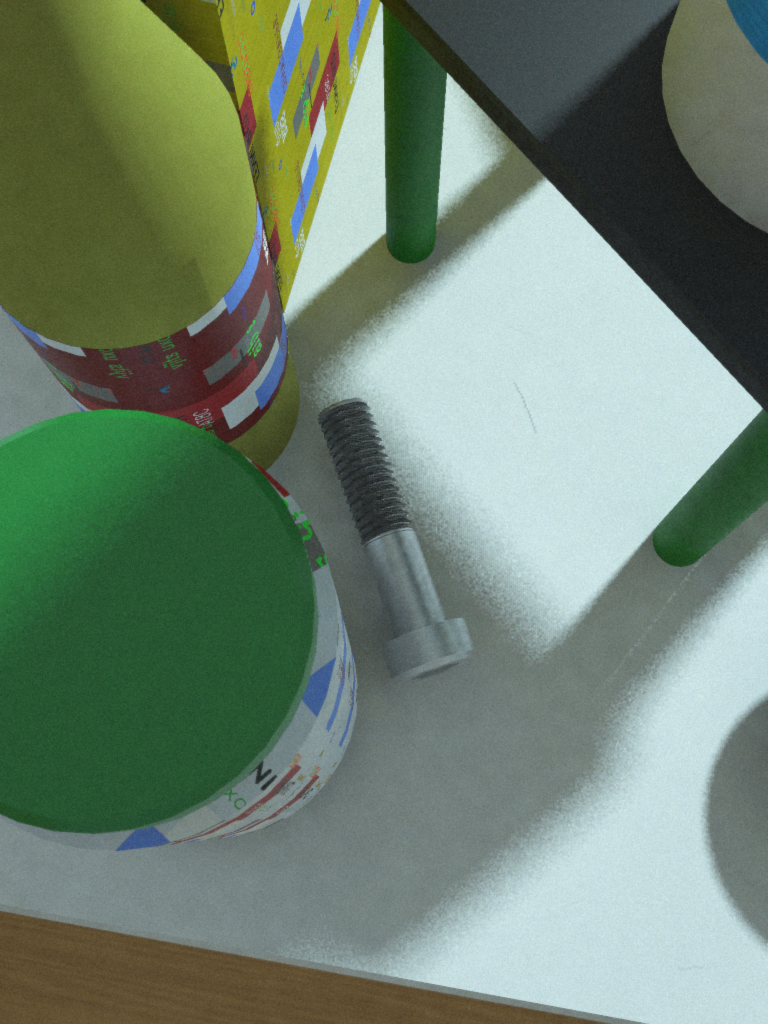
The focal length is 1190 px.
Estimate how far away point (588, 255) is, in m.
0.371
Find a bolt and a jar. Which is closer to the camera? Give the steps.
Bolt: at (392, 550), depth ≈ 32.7 cm
Jar: at (160, 637), depth ≈ 19.6 cm
Comparison: 19.6 < 32.7
Closer to the camera: jar
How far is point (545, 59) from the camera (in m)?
0.244
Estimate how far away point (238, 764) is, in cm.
19.1
